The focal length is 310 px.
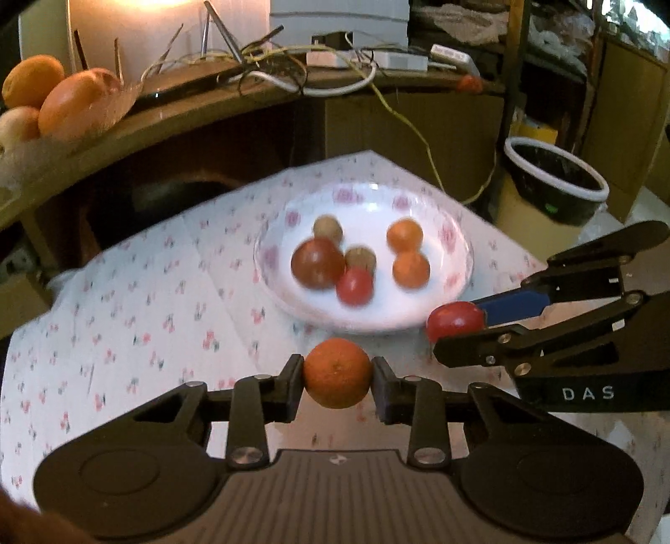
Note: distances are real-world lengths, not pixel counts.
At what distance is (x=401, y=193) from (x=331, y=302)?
5.58 inches

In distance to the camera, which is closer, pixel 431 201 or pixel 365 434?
pixel 365 434

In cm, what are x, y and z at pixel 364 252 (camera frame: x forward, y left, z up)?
(25.1, -2.3, 3.0)

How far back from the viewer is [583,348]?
0.286 ft

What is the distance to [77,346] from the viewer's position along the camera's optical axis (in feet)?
0.709

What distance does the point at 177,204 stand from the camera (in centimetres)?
38.8

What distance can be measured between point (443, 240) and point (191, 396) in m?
0.250

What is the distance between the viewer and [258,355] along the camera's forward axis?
0.223 m

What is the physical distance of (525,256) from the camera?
0.931ft

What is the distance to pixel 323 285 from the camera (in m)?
0.239

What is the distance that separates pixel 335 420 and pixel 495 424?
0.462ft

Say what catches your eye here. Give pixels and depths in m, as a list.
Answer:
- tomato [454,320]: 0.164 m

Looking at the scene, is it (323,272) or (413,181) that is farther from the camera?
(413,181)

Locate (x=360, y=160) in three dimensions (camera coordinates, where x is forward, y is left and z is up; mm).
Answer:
(417, -34, 185)

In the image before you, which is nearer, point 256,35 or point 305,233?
point 305,233

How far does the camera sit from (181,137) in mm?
384

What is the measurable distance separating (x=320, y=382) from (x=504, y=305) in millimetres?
115

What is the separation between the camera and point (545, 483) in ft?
0.139
